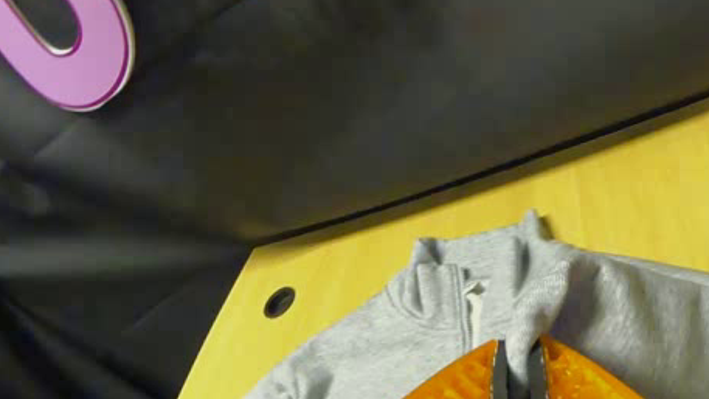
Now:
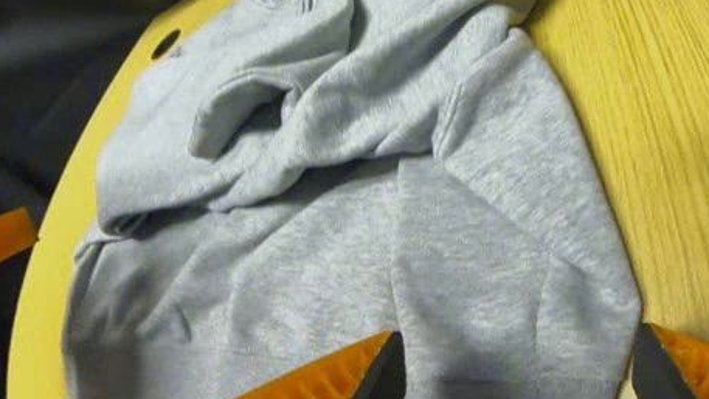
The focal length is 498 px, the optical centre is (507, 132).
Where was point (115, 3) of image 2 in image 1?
[208, 235]
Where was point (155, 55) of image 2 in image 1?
[268, 311]
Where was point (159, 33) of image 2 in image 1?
[265, 281]
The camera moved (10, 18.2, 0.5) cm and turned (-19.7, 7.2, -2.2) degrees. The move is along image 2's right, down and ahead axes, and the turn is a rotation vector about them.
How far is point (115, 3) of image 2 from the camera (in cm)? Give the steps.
Match in image 1: (208, 235)
Lens distortion: too large to triangulate
Depth by eye ≈ 58.9 cm
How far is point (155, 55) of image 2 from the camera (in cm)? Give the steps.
Match in image 1: (268, 311)
Lens distortion: too large to triangulate
Depth by eye ≈ 56.4 cm
